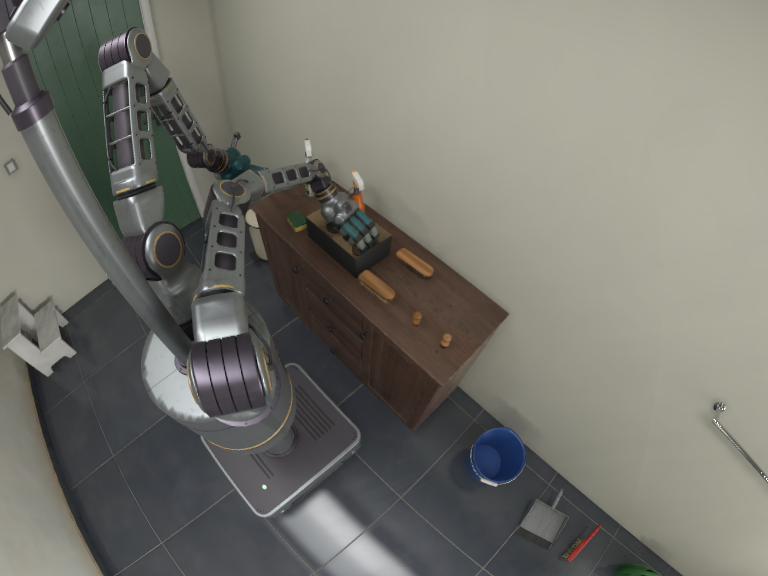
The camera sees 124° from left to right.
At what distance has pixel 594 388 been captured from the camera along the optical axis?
1.177 meters

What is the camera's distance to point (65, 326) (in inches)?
77.15

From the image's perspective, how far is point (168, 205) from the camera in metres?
2.356

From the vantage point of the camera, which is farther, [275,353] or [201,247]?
[201,247]

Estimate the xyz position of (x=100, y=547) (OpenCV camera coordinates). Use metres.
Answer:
(-1.622, 1.485, 1.171)

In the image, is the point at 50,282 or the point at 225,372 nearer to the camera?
the point at 225,372

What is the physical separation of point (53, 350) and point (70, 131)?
1.457m

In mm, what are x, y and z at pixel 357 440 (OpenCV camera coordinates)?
(-121, 697, 1521)

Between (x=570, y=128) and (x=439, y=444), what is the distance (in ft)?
5.369

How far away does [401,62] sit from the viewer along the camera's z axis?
1010 mm

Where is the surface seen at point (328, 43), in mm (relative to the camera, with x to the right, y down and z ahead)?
(-221, -974, 1172)

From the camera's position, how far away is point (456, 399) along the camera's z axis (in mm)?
1950

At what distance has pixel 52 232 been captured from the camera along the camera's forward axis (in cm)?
165.8

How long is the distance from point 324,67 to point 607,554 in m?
2.926

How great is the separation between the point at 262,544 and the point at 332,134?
6.686 feet

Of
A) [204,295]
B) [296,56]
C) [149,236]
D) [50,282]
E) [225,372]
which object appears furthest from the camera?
[50,282]

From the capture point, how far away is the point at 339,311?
150.4cm

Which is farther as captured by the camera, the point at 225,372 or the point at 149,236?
the point at 149,236

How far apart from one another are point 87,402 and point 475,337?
93.95 inches

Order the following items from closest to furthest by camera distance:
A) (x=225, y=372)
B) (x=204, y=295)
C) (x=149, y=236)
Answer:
(x=225, y=372) < (x=204, y=295) < (x=149, y=236)

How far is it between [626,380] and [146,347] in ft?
4.917

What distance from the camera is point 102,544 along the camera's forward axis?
1.187 m

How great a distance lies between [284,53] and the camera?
1396 mm
